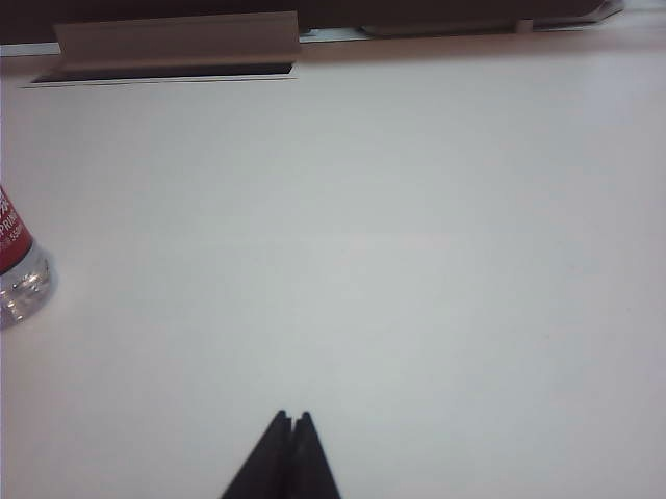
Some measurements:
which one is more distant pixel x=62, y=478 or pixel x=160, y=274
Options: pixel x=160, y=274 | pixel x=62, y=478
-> pixel x=160, y=274
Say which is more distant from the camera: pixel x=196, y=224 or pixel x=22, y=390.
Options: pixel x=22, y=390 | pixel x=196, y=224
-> pixel x=196, y=224
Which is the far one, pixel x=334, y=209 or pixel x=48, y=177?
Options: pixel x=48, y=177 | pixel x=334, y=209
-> pixel x=48, y=177
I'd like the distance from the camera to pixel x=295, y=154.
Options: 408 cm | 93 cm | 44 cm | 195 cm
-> 44 cm
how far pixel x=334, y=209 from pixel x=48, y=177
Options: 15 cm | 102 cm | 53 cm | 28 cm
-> 28 cm
